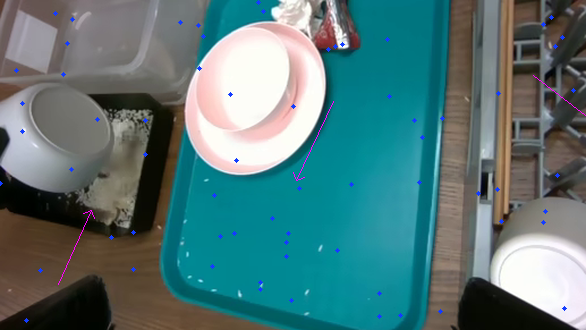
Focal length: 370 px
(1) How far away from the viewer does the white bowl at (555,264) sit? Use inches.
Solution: 8.1
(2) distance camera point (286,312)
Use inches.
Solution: 14.9
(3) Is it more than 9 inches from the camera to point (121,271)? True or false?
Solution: True
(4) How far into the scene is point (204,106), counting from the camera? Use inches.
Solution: 16.6
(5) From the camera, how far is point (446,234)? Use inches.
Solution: 13.2
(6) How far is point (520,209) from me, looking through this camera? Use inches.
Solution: 10.8
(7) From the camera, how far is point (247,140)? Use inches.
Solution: 16.5
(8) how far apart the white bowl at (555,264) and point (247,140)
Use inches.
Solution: 11.9
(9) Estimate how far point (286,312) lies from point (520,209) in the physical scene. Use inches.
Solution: 9.3
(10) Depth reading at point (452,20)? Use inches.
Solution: 14.5
